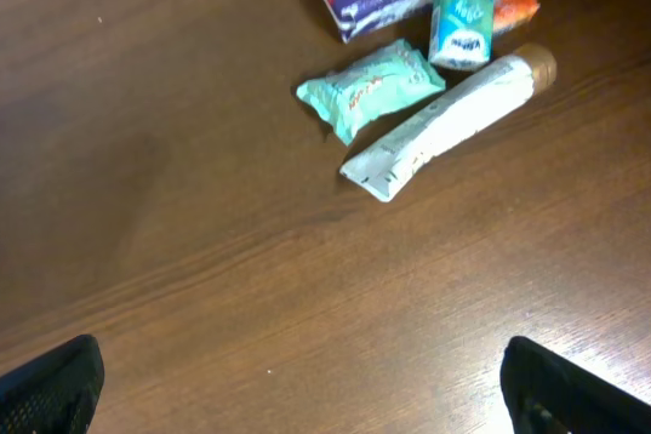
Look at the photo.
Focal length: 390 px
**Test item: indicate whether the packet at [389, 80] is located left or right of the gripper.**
right

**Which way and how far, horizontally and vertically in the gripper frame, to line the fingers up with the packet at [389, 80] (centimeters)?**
right: 8.5 centimeters and up: 3.3 centimeters

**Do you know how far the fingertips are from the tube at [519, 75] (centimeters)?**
about 36.4 centimeters

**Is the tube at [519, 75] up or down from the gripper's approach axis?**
up

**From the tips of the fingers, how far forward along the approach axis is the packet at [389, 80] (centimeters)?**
about 31.3 centimeters

